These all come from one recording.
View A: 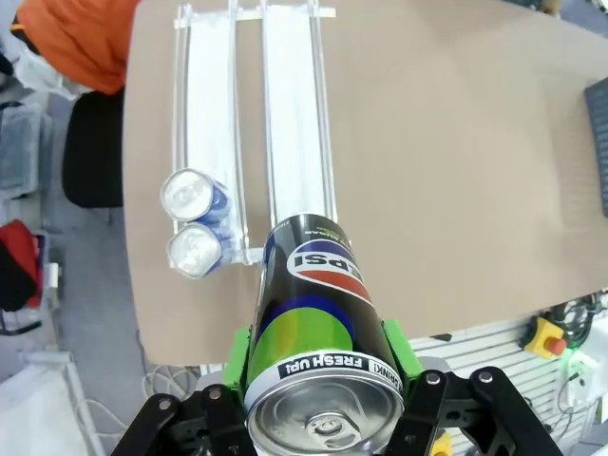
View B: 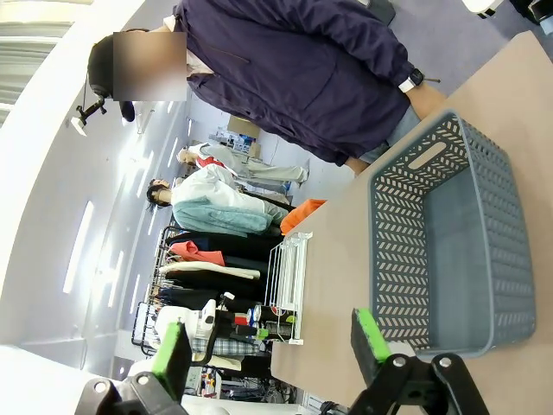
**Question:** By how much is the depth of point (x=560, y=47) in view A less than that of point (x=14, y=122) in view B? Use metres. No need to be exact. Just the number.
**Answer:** 1.09

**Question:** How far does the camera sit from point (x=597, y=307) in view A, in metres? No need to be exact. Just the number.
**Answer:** 0.63

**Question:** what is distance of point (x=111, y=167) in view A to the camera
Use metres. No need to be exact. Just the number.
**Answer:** 0.93

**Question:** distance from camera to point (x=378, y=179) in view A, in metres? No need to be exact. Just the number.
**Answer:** 0.47

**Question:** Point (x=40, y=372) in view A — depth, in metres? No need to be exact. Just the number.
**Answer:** 1.19

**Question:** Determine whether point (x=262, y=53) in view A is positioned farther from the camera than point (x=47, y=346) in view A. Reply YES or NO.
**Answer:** NO

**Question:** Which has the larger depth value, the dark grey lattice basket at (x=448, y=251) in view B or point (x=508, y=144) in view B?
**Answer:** dark grey lattice basket at (x=448, y=251) in view B

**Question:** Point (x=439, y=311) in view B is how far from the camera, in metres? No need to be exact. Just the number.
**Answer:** 0.45

